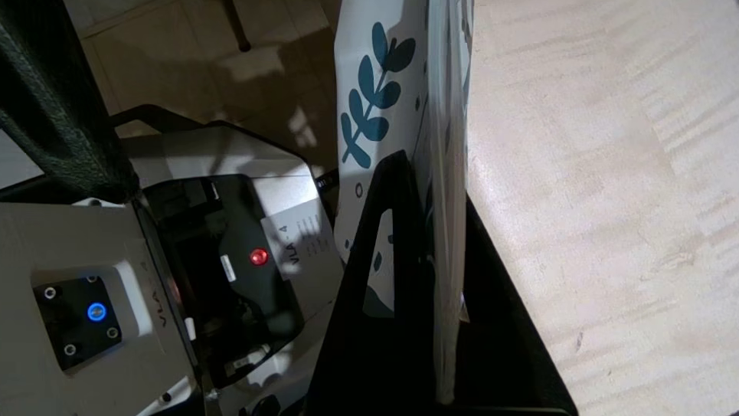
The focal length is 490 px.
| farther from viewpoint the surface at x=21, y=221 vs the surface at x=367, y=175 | The surface at x=21, y=221 |
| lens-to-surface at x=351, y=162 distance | 138 mm |
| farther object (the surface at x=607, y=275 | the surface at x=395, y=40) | The surface at x=607, y=275 |
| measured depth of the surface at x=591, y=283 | 268 mm |
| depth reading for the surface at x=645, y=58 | 274 mm |
